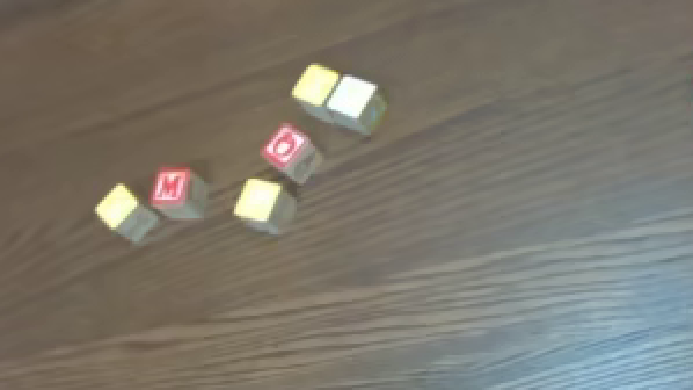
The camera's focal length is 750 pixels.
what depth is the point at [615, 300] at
46.2 centimeters
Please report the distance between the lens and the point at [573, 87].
53.9 centimeters
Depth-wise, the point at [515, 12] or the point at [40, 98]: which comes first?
The point at [515, 12]
